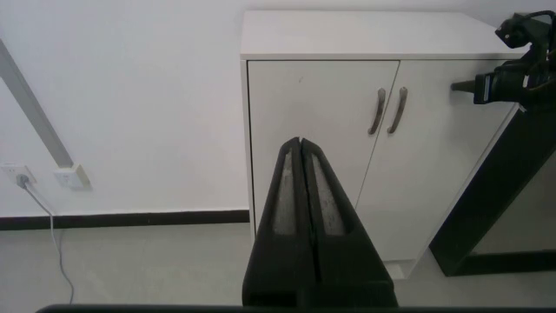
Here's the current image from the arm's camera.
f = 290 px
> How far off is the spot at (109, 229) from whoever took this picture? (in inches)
43.5 inches
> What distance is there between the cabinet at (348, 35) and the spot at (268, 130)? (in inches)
9.0 inches
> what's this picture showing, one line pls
A gripper's view of a white cabinet with closed doors against a white wall, with black equipment off to the right.
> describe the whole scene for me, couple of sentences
A white two-door cabinet stands against a white wall with a dark baseboard and a pale floor. A pair of dark gripper fingers points up from the bottom center, and some black equipment and a dark frame are on the right. On the left, a cable is plugged in low on the wall near a grey vertical strip.
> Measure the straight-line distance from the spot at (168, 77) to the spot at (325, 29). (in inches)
17.0 inches
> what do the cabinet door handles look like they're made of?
Probably metal
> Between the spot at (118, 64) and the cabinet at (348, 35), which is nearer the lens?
The cabinet at (348, 35)
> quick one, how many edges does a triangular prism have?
A triangular prism has nine edges.
